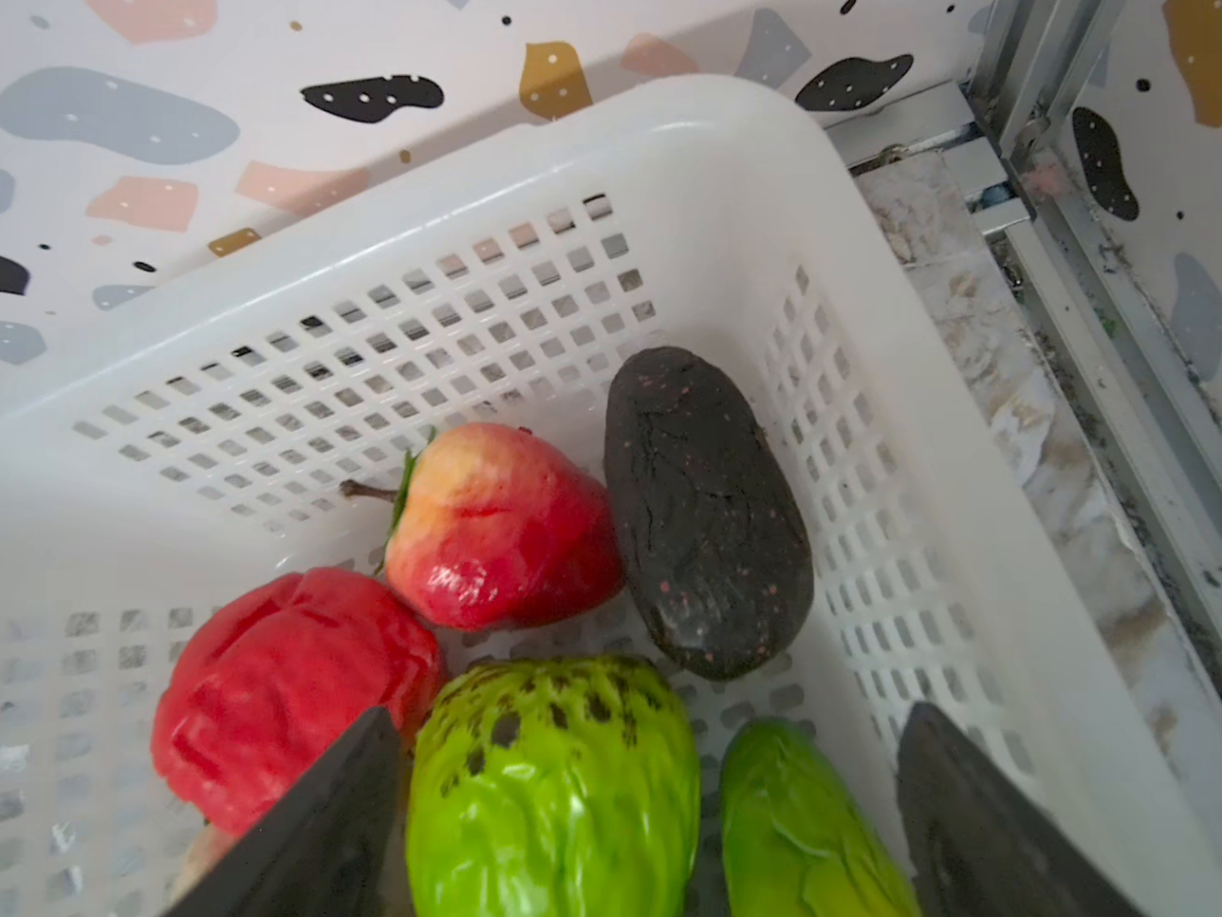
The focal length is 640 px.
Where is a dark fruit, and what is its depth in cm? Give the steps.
Pixel: (703, 516)
Opposite edges: (617, 530), (792, 492)
Apparent span = sqrt((792 - 617)^2 + (530 - 492)^2) = 179 px
Physical span ≈ 4.8 cm
Distance = focal length * physical span / apparent span = 640 * 4.8 / 179 = 17.2 cm
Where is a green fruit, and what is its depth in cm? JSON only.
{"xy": [550, 795], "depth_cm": 13.5}
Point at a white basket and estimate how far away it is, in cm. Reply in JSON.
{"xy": [642, 134], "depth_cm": 15.2}
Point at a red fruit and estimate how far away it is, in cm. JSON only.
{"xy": [503, 530], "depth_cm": 18.4}
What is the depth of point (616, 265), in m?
0.181
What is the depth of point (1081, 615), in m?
0.100
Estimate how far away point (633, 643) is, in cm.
20.9
